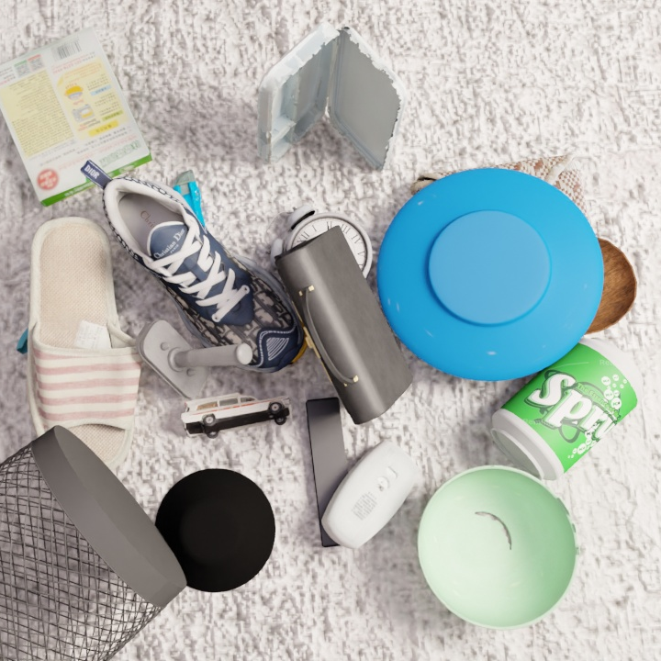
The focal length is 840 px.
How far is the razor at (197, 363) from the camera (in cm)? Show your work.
Edges: (139, 333), (248, 364)
Physical span parallel to the image plane: about 11.0 cm
Apparent span = sqrt((248 - 139)^2 + (364 - 333)^2) = 113 px
Distance from the camera = focal length * physical span / apparent span = 840 * 11.0 / 113 = 81.8 cm
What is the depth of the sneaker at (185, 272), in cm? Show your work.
Edges: (81, 169), (295, 361)
Physical span parallel to the image plane: about 28.3 cm
Apparent span = sqrt((295 - 81)^2 + (361 - 169)^2) = 288 px
Distance from the camera = focal length * physical span / apparent span = 840 * 28.3 / 288 = 82.5 cm
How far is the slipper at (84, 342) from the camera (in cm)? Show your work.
Edges: (85, 217), (85, 444)
Physical span parallel to the image plane: about 22.7 cm
Apparent span = 444 - 217 = 227 px
Distance from the camera = focal length * physical span / apparent span = 840 * 22.7 / 227 = 84.0 cm
